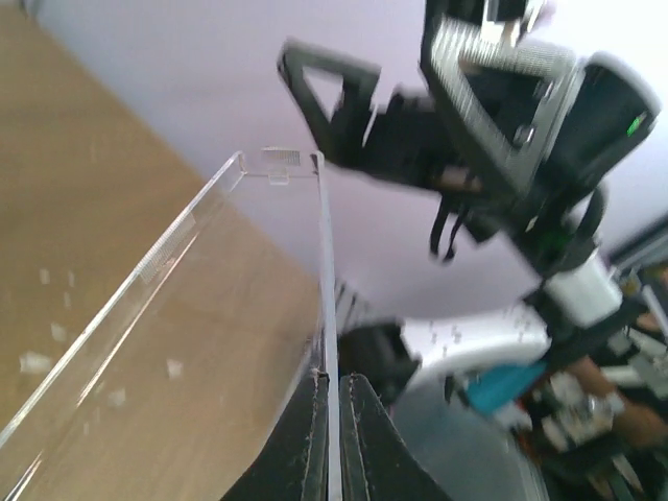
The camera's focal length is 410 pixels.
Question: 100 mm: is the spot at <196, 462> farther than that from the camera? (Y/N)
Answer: Y

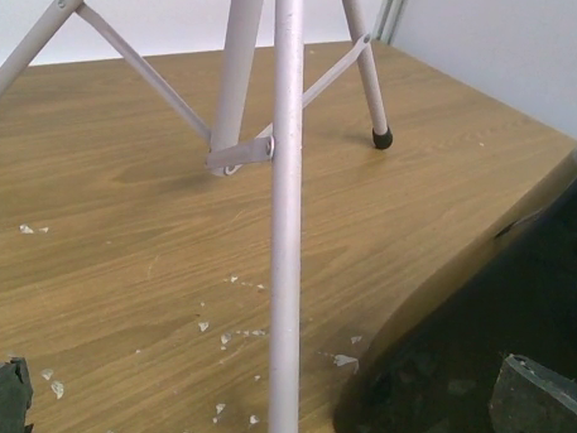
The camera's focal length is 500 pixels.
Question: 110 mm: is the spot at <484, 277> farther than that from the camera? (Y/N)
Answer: Y

